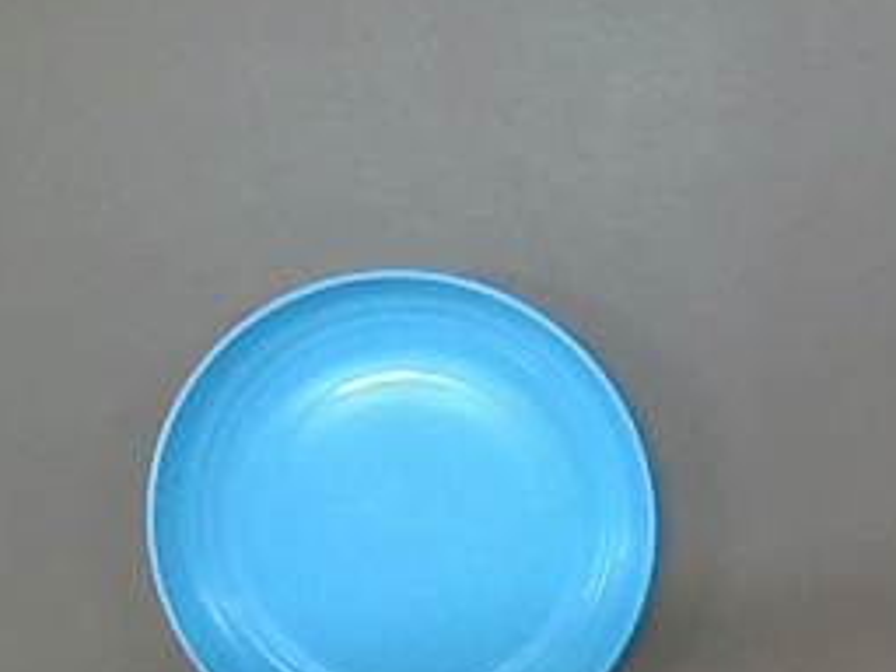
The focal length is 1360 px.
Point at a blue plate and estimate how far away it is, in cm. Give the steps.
Pixel: (404, 523)
Opposite edges: (148, 523), (659, 523)
Size in the image = 659 − 148 = 511 px
Actual size ≈ 19.9 cm
Distance = focal length × actual size ÷ size in the image = 1360 × 19.9 ÷ 511 = 53.0 cm
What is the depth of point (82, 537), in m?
0.554
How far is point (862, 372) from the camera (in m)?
0.539
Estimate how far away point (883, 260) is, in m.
0.532
